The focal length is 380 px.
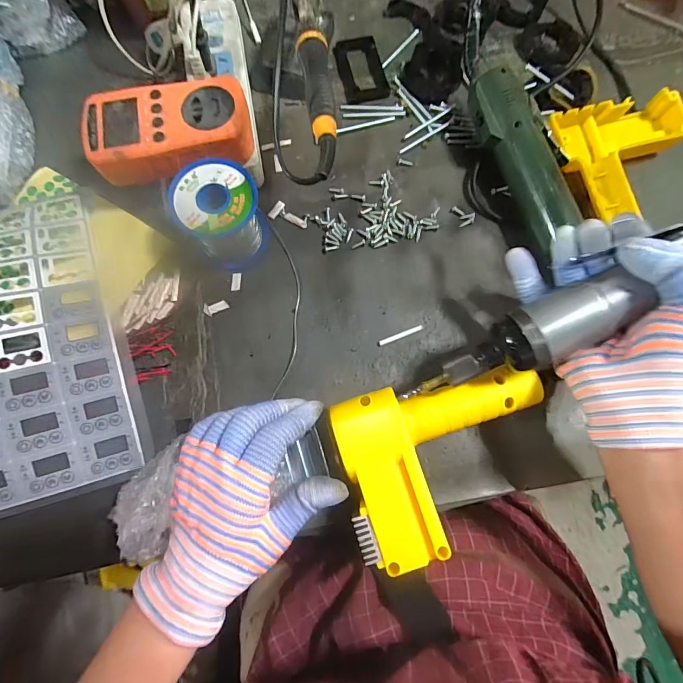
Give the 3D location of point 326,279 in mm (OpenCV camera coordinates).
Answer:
(-13, -55, 338)

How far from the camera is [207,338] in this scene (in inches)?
12.82

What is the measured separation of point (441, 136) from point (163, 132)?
0.256m

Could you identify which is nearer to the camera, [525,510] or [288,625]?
[288,625]

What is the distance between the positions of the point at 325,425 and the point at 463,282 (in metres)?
0.182

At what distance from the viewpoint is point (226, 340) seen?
12.80 inches

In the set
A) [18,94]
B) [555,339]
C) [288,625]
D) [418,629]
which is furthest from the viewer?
[18,94]

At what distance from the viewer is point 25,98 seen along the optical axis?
0.379 m

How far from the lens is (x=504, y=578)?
1.013ft

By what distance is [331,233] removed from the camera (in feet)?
1.138

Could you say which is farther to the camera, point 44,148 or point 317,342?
point 44,148

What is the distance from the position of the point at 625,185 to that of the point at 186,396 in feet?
1.410

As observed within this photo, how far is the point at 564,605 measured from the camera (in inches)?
12.23

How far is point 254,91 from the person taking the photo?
382 millimetres

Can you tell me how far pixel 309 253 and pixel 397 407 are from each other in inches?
6.49

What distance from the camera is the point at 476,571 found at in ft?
0.997

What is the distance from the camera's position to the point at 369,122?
379 mm

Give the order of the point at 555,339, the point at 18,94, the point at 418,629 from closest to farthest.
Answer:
the point at 555,339 → the point at 418,629 → the point at 18,94

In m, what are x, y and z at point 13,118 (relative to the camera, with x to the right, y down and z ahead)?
(-0.309, -0.210, 0.355)

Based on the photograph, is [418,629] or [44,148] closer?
[418,629]

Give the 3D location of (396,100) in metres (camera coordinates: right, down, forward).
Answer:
(0.056, -0.246, 0.383)

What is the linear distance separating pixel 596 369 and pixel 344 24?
0.433 metres

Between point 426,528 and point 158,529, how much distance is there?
0.591 feet
